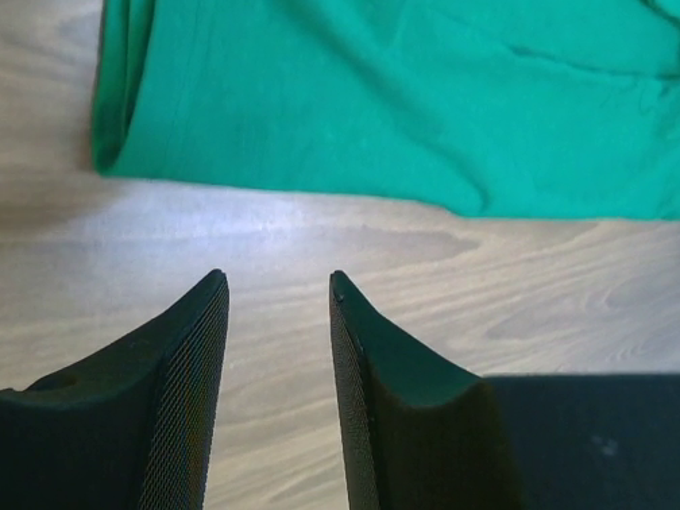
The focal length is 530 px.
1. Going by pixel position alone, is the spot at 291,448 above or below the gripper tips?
below
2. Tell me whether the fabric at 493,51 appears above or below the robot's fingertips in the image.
above
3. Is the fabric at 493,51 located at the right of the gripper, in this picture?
yes
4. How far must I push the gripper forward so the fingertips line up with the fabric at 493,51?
approximately 0.129 m
